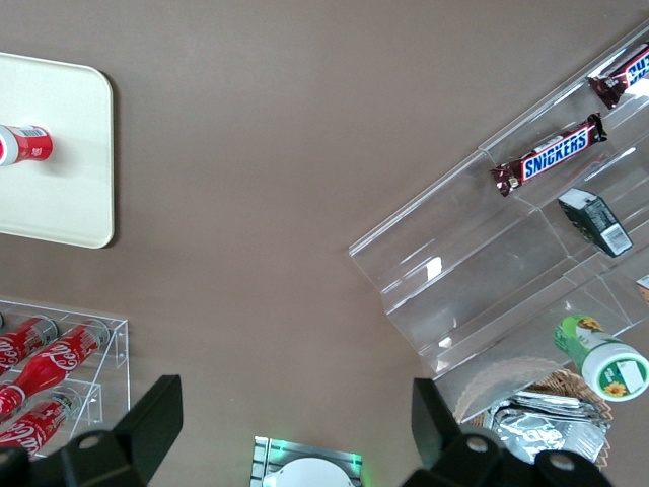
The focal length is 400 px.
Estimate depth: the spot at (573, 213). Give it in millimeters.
Maybe 480 mm.

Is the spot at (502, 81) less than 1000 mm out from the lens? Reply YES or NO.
YES

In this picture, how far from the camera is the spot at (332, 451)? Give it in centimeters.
71.6 cm or so.

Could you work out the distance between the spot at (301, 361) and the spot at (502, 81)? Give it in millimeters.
Around 502 mm.

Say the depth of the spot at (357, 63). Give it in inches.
I'd say 20.4 in.

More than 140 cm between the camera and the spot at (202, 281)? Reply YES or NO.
NO

